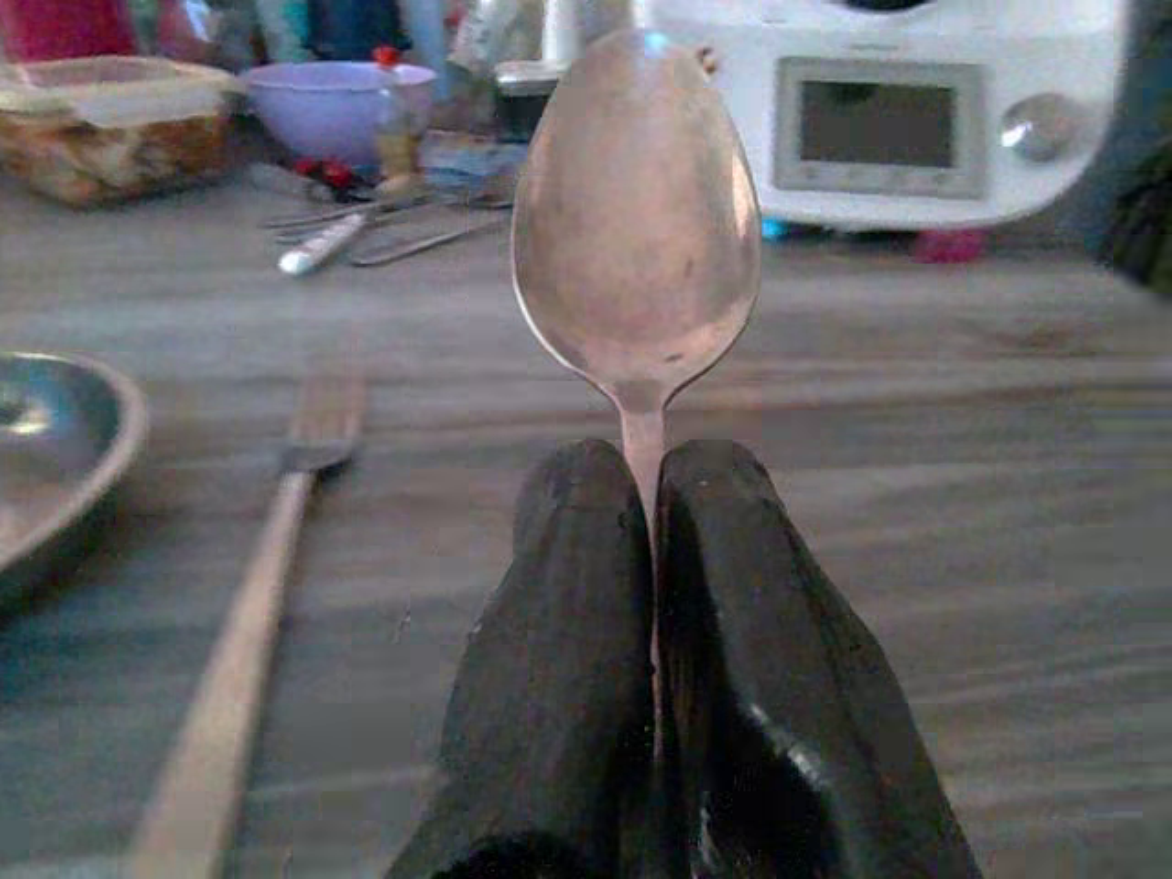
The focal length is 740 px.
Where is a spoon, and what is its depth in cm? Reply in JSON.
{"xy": [636, 218], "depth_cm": 12.3}
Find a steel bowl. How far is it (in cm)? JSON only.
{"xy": [70, 412], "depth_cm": 22.6}
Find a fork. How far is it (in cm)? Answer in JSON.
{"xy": [189, 819], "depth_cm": 13.8}
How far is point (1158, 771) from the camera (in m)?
0.16
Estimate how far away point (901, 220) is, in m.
0.42
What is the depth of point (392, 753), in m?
0.15
